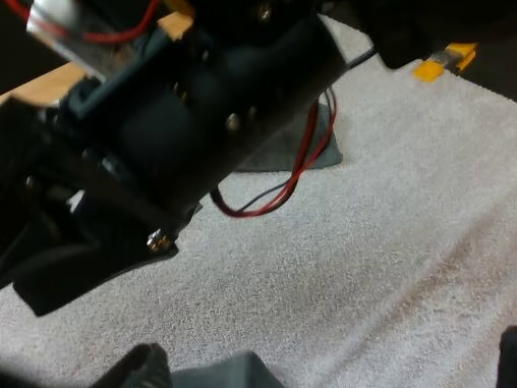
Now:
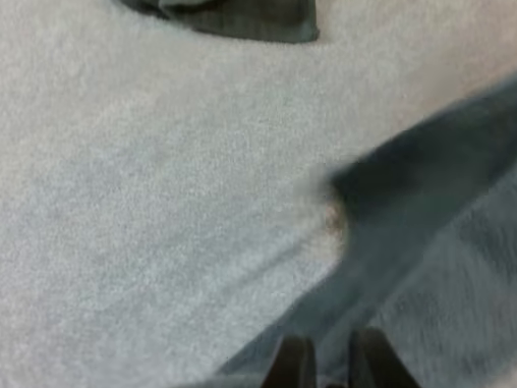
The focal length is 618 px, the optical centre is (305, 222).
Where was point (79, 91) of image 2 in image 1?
hidden
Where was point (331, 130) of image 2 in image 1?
[372, 235]
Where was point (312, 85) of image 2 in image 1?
[346, 199]
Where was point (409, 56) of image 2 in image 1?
[426, 163]
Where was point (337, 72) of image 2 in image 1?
[365, 186]
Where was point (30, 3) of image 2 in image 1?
hidden
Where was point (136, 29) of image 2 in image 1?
hidden
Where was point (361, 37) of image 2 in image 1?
[380, 154]
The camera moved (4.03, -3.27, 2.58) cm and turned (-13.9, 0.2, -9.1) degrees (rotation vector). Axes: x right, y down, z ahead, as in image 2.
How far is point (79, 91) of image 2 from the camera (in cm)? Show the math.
Same point in image 1: hidden, so can't triangulate
Estimated depth ~ 44.1 cm
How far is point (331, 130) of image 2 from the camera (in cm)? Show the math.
Same point in image 1: (372, 235)
Lens distortion: small
With the camera's turn undone = (372, 235) rotated by (13.9, -0.2, 9.1) degrees = (380, 94)
Parallax in x = 380 - 331 = 49 px
Pixels from centre = 380 - 305 = 75 px
Depth = (focal length * move right - pixels from centre * move ahead) / parallax = (618 * 4.03 - 75 * 2.58) / 49 = (2490.54 - 193.5) / 49 = 2297.04 / 49 = 46.9 cm
